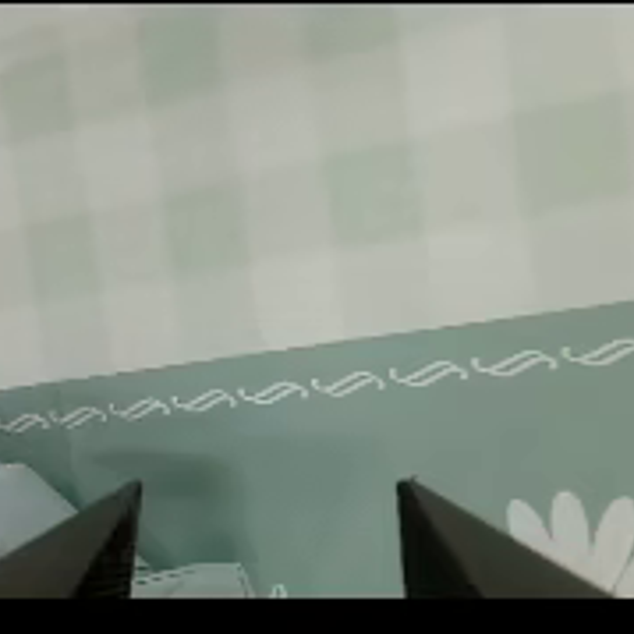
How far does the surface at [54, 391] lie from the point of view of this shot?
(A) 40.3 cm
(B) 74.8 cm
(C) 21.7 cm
(A)
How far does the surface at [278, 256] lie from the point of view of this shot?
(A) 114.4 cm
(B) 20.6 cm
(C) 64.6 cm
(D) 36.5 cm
(D)
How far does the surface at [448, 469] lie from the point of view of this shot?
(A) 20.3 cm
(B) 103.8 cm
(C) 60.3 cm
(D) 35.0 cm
(D)
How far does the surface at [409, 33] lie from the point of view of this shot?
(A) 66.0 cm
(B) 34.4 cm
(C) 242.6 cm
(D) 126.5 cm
(B)
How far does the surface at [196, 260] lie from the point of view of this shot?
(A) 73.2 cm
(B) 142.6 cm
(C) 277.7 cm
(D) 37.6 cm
(D)
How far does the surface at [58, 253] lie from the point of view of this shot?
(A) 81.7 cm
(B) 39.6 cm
(B)
